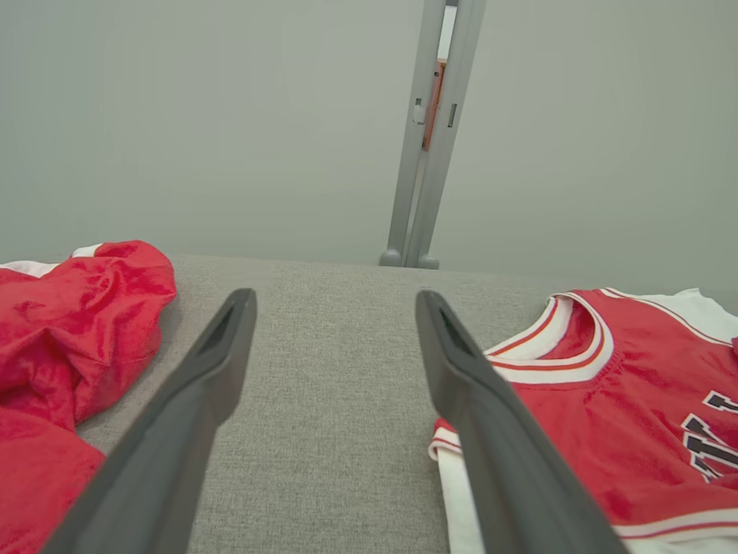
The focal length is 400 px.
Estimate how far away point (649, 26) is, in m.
0.555
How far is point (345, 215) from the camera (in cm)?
70.6
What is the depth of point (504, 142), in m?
0.636
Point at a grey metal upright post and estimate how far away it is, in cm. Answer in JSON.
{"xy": [425, 163], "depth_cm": 66.1}
